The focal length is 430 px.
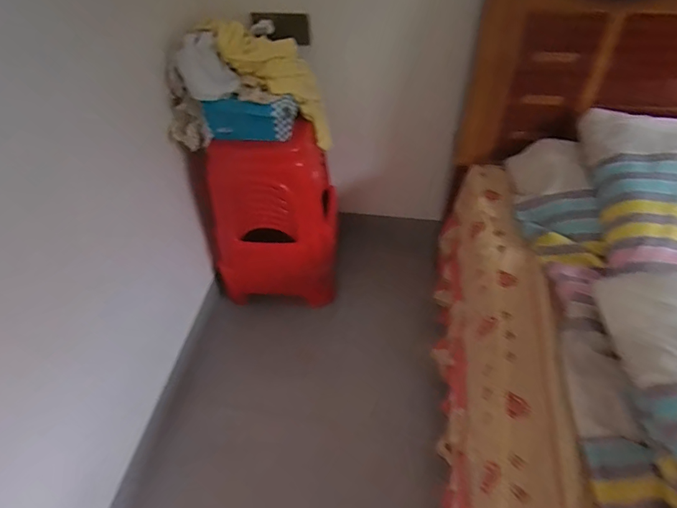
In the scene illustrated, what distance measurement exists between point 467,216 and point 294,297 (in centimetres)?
75.6

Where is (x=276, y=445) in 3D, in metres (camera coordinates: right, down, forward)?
(-0.218, 0.675, 1.511)

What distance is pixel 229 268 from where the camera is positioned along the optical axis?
1423 mm

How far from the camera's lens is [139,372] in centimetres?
109.8

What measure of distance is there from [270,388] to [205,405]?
0.241 m

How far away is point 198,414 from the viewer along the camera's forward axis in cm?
139.3

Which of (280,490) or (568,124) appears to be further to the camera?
(280,490)

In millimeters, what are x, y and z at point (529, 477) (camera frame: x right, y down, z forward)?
(320, 374, 717)

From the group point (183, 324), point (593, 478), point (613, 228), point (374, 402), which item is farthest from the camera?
point (374, 402)

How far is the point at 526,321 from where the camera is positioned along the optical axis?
2.937 ft

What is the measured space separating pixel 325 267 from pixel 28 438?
997 millimetres

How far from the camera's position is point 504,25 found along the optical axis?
3.432 ft

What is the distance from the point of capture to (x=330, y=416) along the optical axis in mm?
1579

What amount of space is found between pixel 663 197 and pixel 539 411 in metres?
0.538

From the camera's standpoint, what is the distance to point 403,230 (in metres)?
1.762

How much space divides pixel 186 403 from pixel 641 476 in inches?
47.10

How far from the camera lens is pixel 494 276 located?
3.244 feet

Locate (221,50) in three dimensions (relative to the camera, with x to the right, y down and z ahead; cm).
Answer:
(-29.6, -51.3, 108.2)

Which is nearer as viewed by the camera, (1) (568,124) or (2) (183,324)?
(1) (568,124)

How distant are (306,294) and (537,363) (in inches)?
38.18

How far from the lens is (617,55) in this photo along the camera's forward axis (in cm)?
108.0

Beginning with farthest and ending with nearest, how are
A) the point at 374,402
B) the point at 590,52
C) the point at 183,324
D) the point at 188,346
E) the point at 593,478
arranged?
the point at 374,402
the point at 188,346
the point at 183,324
the point at 590,52
the point at 593,478

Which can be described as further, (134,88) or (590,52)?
(134,88)
